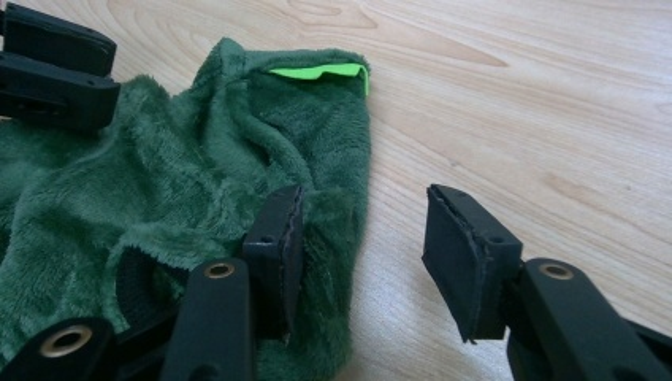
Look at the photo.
Depth reading at the spot at pixel [517, 164]? I need it in centimeters.

14.3 centimetres.

Tell me how far into the scene the spot at pixel [286, 223] sits, measured from the camera. I need it in centimeters.

7.8 centimetres.

Camera distance of the spot at pixel [466, 27]? I need it in centimeters.

18.2 centimetres.

Give the depth of the spot at pixel [355, 64] relative to the camera. I need it in centimeters.

15.2 centimetres.

